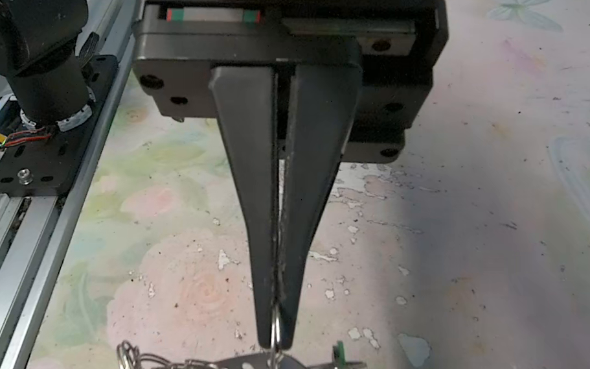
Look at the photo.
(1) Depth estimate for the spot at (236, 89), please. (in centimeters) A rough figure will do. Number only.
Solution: 12
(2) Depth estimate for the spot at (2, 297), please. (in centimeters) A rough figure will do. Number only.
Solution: 30
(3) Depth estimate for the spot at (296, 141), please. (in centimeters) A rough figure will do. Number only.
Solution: 12
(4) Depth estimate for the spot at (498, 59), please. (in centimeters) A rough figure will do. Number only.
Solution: 51
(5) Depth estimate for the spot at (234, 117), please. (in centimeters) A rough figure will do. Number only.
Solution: 12
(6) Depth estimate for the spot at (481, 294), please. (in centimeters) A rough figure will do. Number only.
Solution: 31
